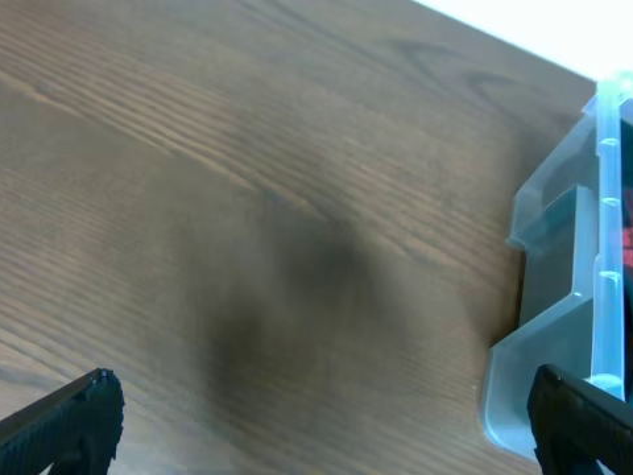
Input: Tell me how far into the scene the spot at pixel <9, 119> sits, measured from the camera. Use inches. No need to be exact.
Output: Looks like 13in.
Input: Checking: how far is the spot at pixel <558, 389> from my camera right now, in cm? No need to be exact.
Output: I'd estimate 9cm.
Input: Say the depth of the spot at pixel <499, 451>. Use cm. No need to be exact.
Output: About 30cm.
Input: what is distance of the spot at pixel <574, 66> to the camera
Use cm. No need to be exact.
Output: 53cm, roughly.
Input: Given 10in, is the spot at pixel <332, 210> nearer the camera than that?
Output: Nope.
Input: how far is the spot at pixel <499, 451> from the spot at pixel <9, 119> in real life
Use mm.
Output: I get 446mm.
